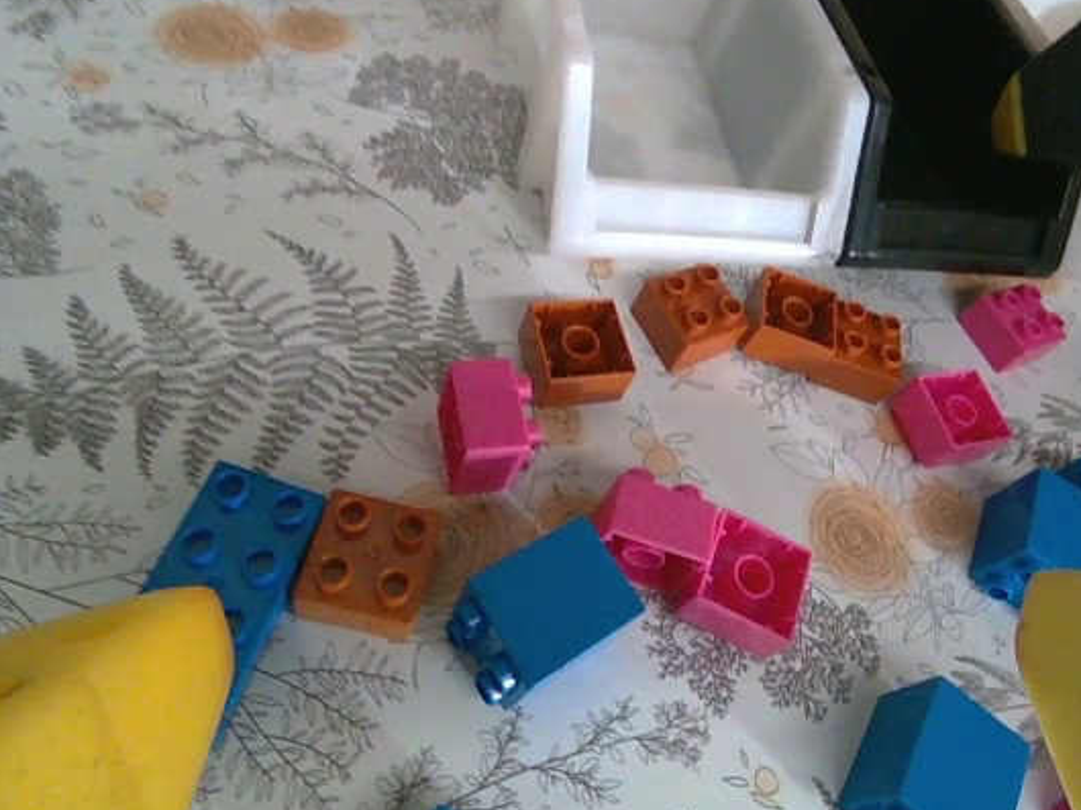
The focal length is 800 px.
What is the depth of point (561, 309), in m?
0.28
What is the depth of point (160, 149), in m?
0.29
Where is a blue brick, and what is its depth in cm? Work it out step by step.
Position in the image: (539, 609)
Edges: (471, 655), (613, 560)
Span in pixels = sqrt((613 - 471)**2 + (655 - 560)**2) = 171 px
True span ~ 4.6 cm
Distance = focal length * true span / span in pixels = 800 * 4.6 / 171 = 21.5 cm
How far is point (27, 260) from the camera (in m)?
0.25
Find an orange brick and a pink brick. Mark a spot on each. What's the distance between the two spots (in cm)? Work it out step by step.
Orange brick: pixel (370, 553), depth ~ 21.3 cm
Pink brick: pixel (488, 435), depth ~ 23.0 cm
Difference in the image plane ~ 4.2 cm
Depth difference = 23.0 - 21.3 = 1.7 cm
Straight-line distance = sqrt(difference in the image plane**2 + depth difference**2) = sqrt(4.2**2 + 1.7**2) = 4.5 cm
